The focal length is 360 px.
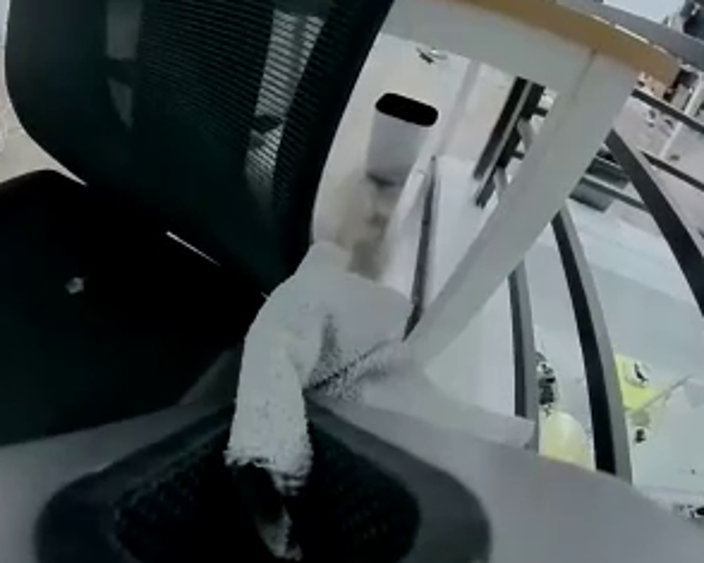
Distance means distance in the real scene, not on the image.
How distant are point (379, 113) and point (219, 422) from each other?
1221mm

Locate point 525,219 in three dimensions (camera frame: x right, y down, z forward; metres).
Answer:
(0.207, -0.068, 0.416)

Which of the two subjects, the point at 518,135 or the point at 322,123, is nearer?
the point at 322,123

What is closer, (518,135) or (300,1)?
(300,1)

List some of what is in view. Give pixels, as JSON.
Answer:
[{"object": "white nubby cloth", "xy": [295, 355]}]

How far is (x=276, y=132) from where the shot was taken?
0.694 ft

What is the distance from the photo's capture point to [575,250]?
1.917 feet

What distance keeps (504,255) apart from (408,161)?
0.890 m

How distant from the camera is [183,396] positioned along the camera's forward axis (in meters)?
0.280

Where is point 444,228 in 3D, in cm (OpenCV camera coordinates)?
(27.9, -15.3, 108.4)

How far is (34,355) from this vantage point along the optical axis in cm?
25.4

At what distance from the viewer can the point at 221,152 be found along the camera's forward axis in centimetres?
23.7

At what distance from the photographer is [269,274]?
295 mm

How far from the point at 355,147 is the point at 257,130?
1.314 metres

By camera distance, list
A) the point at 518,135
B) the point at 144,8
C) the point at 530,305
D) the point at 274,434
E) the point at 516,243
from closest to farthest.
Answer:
the point at 274,434 → the point at 144,8 → the point at 516,243 → the point at 530,305 → the point at 518,135

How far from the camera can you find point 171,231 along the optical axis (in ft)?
1.093

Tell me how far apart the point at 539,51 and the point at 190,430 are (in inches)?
14.44

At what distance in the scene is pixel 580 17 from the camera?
232 millimetres
